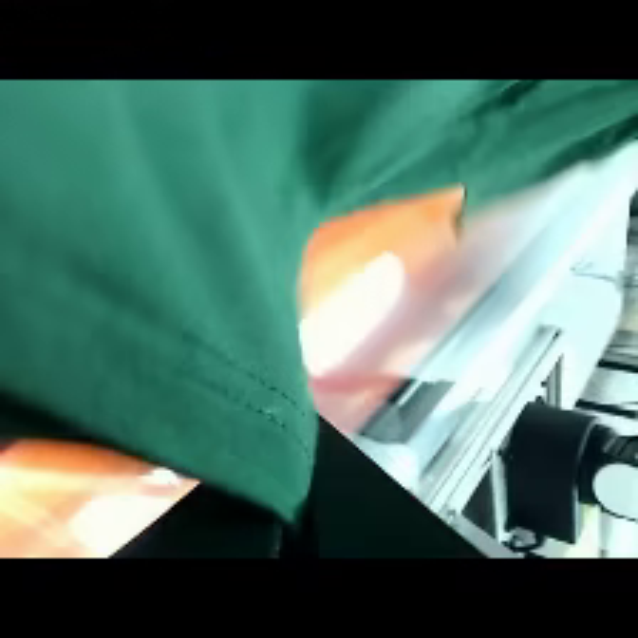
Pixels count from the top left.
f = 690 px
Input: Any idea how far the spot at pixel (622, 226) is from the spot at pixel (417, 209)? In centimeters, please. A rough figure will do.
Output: My estimate is 62 cm.
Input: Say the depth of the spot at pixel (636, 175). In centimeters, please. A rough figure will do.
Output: 99 cm.
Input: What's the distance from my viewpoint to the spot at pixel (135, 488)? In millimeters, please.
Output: 331 mm, roughly.
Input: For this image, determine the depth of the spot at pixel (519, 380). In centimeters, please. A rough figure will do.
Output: 76 cm.
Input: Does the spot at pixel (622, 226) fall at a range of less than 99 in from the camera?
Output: Yes
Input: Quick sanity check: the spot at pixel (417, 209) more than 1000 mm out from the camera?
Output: No
